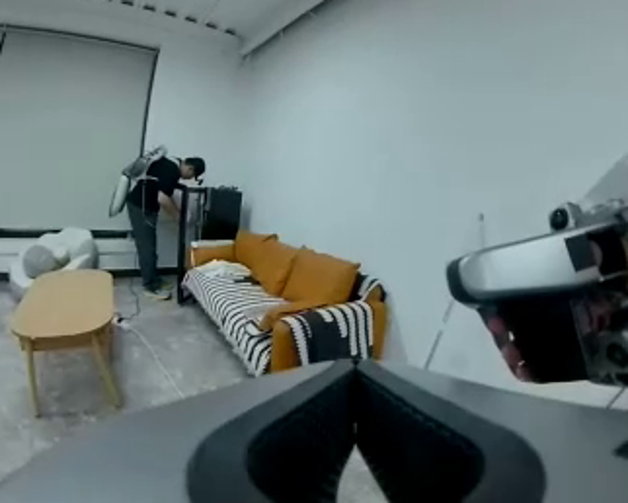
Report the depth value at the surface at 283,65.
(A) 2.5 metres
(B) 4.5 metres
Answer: A
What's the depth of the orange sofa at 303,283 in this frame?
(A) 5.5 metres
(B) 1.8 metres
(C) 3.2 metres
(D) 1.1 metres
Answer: B
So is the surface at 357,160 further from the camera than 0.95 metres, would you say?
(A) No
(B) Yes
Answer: B
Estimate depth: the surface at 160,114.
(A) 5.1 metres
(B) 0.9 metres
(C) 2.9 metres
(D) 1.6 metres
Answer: C
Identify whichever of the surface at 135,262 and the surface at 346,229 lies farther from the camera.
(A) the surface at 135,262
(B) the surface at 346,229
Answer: A
